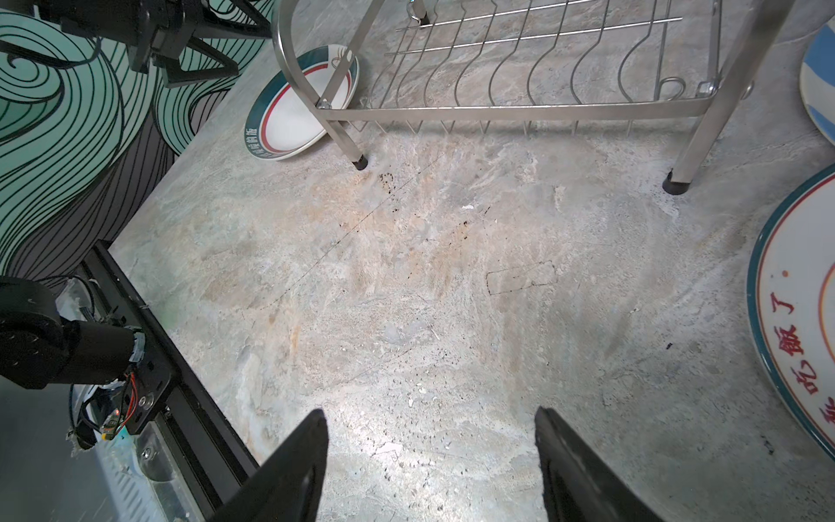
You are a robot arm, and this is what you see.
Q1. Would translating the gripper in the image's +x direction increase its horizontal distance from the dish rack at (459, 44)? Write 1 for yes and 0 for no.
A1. 0

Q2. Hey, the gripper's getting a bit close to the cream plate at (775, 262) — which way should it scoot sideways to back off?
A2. left

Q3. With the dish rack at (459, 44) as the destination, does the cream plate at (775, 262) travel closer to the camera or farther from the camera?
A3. farther

